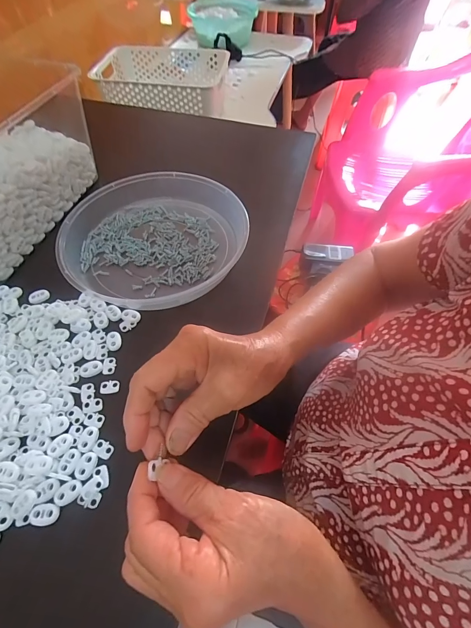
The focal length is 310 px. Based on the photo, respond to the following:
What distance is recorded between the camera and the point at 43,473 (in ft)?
0.867

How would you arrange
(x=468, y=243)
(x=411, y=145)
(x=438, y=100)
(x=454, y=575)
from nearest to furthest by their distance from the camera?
(x=454, y=575), (x=468, y=243), (x=438, y=100), (x=411, y=145)

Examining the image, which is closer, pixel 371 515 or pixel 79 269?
pixel 371 515

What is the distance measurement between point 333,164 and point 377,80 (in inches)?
11.58

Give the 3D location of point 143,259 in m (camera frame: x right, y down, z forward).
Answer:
(-0.121, -0.071, 0.407)

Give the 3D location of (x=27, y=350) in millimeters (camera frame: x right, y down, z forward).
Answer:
(-224, 40, 332)

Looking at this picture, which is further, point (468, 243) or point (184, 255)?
point (184, 255)

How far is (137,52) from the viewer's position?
83.7 cm

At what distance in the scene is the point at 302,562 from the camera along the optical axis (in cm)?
16.6

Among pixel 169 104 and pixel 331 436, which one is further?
pixel 169 104

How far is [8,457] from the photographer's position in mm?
274

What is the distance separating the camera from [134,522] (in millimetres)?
167

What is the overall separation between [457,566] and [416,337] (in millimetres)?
136

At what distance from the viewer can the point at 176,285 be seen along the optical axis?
0.384m

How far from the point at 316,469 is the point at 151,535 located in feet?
0.646

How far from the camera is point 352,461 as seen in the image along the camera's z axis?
0.815ft

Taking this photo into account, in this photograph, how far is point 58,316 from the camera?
34.6cm

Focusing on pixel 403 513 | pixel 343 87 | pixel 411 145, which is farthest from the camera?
pixel 343 87

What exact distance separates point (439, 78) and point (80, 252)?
1278mm

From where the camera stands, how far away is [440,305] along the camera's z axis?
0.813 feet

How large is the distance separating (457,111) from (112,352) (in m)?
1.418

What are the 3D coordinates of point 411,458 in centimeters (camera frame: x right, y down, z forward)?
(11.3, 9.3, 19.9)

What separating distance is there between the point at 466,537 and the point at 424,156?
1445mm
